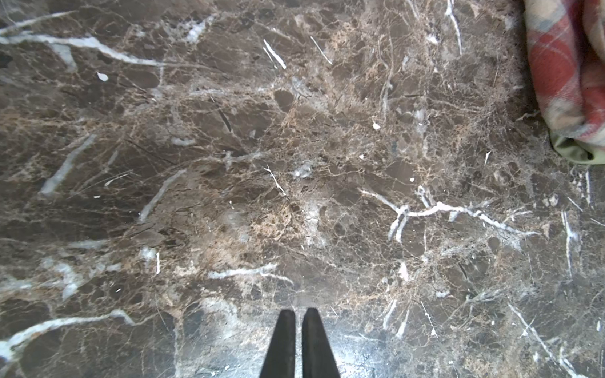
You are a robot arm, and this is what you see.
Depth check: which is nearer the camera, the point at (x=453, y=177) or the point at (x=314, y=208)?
Of the point at (x=314, y=208) and the point at (x=453, y=177), the one nearer the lens is the point at (x=314, y=208).
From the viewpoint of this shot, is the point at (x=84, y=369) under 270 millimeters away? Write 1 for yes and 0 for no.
1
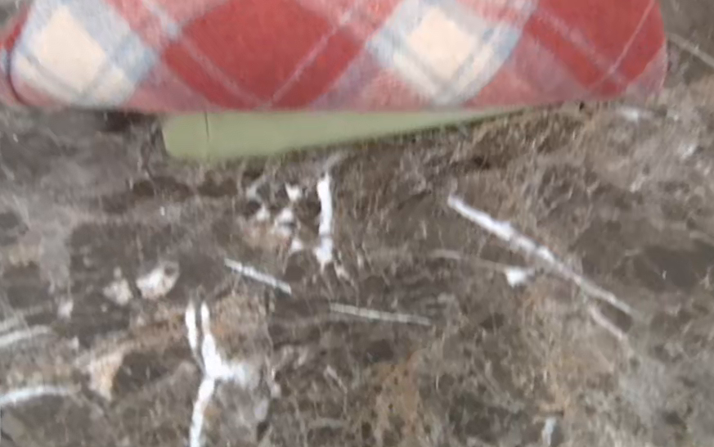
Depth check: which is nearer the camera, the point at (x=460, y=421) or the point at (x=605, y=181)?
Of the point at (x=605, y=181) and the point at (x=460, y=421), the one nearer the lens is the point at (x=460, y=421).
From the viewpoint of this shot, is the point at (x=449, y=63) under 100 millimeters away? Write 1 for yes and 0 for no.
0
